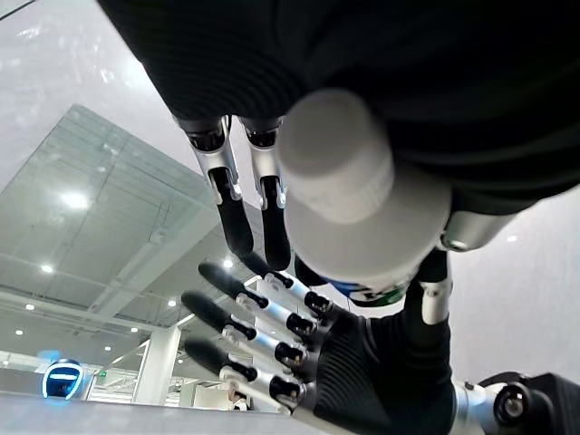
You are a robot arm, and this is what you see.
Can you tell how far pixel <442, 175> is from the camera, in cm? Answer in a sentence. The estimated depth of pixel <442, 175> from the camera is 5.7 cm.
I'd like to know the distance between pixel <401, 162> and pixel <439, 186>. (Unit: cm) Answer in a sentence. The vector from pixel <401, 162> to pixel <439, 186> has a length of 1.0 cm.
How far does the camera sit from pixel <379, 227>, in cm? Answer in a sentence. From the viewpoint of this photo, pixel <379, 227> is 6.6 cm away.
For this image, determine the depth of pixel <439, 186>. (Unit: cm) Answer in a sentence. Pixel <439, 186> has a depth from the camera of 6.2 cm.
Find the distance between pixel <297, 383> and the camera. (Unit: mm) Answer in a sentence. Seen from the camera, pixel <297, 383> lies at a depth of 201 mm.
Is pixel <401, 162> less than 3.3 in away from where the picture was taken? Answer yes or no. Yes
